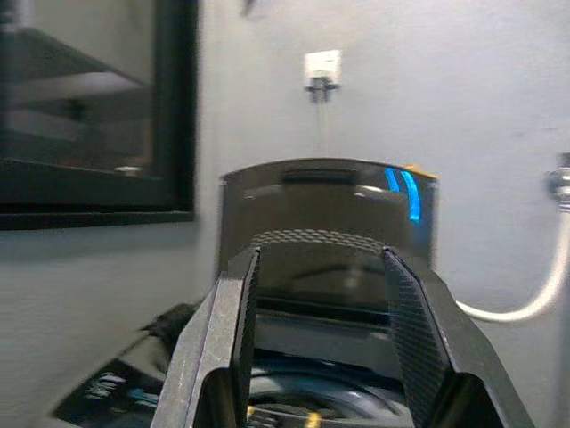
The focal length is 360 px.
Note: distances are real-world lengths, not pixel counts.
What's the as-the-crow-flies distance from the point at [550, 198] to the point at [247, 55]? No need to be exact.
73 centimeters
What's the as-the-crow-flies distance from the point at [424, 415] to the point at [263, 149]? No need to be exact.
82 centimeters
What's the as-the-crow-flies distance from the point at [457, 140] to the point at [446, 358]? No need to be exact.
78 centimeters
